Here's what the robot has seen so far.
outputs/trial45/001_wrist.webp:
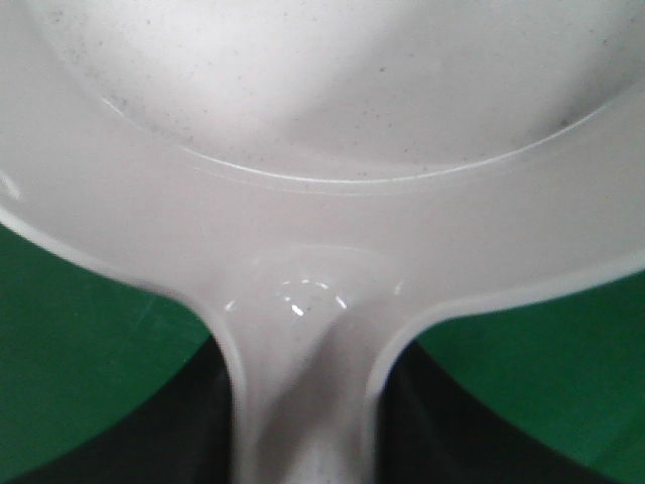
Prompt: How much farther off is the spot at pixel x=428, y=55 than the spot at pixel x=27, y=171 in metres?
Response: 0.024 meters

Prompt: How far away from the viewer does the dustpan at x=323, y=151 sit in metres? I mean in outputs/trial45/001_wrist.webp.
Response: 0.147 meters

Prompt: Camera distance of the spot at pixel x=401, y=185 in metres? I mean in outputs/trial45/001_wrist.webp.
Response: 0.144 meters

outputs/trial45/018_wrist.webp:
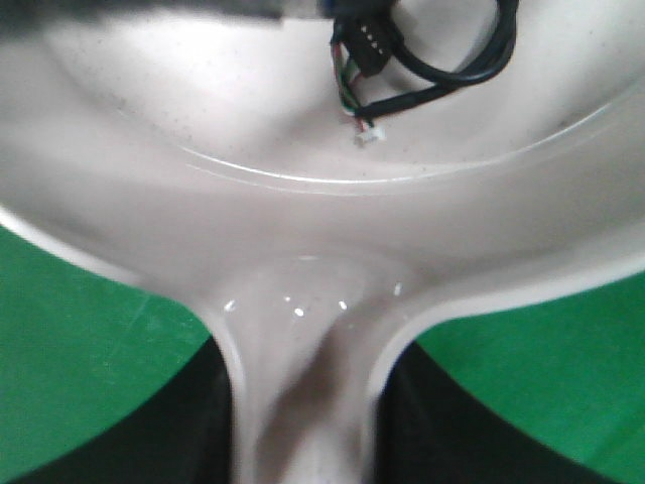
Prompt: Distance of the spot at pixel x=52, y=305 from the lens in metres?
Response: 0.213 meters

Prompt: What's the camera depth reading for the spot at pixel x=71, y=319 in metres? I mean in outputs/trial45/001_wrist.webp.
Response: 0.217 meters

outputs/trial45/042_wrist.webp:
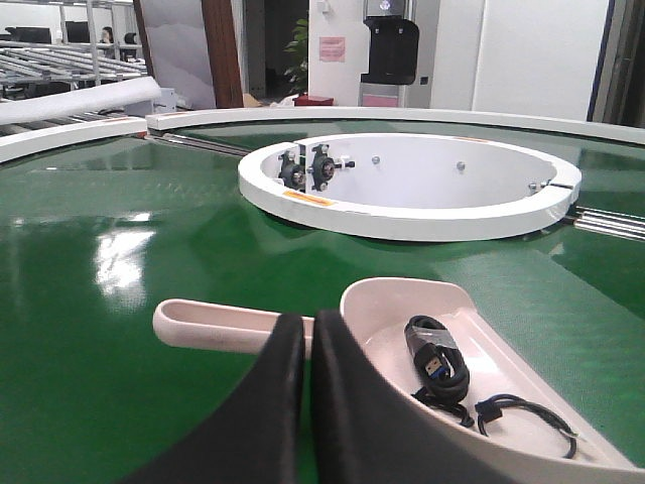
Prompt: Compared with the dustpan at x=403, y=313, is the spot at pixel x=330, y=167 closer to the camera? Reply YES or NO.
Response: NO

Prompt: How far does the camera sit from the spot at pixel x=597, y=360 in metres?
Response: 0.409 meters

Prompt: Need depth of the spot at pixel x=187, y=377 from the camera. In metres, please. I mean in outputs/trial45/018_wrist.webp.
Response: 0.086 meters

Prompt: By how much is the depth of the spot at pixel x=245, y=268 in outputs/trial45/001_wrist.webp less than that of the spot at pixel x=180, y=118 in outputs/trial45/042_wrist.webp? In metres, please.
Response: 1.288 meters

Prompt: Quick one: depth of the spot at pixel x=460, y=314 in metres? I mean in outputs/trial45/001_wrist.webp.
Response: 0.099 meters

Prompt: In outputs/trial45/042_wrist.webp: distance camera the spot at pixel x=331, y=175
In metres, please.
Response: 1.111 meters

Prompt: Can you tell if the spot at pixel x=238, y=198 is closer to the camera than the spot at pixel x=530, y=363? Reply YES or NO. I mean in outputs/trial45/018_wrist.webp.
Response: YES

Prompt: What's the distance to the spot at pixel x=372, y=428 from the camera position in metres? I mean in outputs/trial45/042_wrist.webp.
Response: 0.071 meters

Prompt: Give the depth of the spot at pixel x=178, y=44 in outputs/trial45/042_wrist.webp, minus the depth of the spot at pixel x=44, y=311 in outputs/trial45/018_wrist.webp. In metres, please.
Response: 1.752 meters

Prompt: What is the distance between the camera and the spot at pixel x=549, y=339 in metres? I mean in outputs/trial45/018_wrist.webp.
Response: 0.180 meters

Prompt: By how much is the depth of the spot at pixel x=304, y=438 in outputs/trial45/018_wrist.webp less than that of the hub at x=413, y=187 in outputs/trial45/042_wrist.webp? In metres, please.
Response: 1.069 meters

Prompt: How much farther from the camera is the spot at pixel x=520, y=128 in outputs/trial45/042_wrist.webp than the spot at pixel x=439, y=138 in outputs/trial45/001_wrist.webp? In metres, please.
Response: 1.392 meters

